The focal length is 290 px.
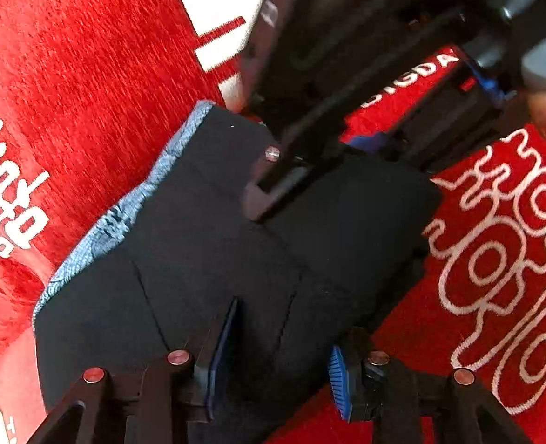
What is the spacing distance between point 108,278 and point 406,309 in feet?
0.627

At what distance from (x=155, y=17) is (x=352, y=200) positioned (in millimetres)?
230

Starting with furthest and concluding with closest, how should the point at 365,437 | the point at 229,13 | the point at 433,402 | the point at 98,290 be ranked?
1. the point at 229,13
2. the point at 98,290
3. the point at 365,437
4. the point at 433,402

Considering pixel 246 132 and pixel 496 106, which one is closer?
pixel 496 106

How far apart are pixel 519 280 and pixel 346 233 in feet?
0.447

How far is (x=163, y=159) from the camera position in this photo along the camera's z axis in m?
0.189

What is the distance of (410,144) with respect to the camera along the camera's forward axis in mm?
102

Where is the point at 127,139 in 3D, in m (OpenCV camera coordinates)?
(-0.128, -0.073, 0.222)

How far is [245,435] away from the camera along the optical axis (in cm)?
10.3

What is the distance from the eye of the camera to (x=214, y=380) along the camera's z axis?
0.074 m

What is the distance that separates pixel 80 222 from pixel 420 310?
0.979 ft

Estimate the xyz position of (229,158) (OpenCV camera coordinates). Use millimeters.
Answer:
(-26, -37, 165)

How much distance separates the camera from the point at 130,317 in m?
0.152

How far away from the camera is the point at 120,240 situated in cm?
18.1

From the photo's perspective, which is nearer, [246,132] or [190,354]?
[190,354]

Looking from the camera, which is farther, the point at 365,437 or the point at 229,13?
the point at 229,13

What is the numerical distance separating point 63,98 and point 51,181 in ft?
0.251

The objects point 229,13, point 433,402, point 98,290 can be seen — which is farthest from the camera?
point 229,13

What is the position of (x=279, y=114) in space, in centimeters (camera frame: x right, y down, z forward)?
(0.1, -2.9, 7.3)

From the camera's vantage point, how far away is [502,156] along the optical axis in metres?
0.172

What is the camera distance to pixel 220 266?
5.54 inches

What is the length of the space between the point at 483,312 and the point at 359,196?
0.391 ft

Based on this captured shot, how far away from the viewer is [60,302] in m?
0.163
